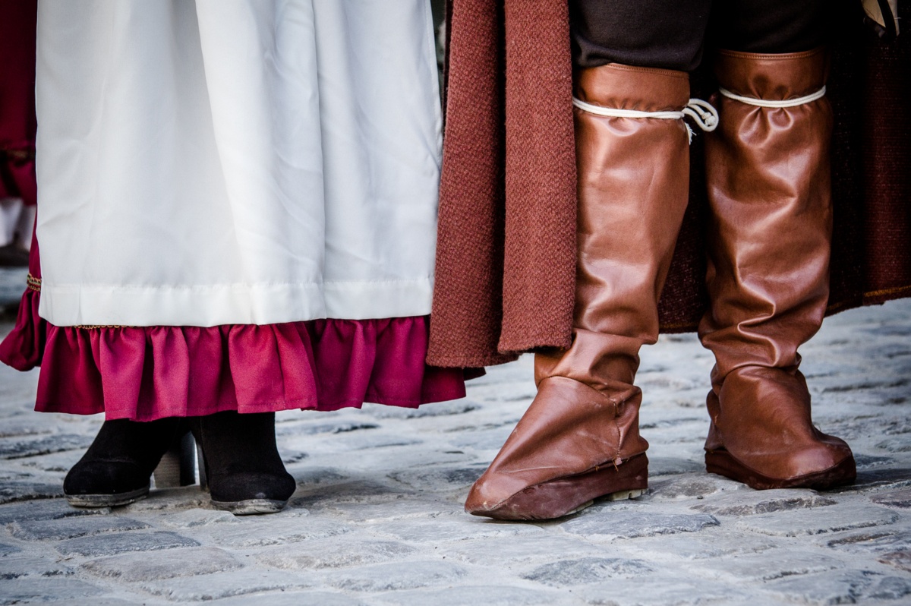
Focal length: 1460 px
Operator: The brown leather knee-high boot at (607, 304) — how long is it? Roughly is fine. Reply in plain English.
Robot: Probably 0.4 m.
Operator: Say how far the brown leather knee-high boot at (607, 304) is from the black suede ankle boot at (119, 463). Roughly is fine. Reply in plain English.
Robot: About 0.5 m, straight-line.
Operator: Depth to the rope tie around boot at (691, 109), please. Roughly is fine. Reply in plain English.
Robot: About 1.5 m.
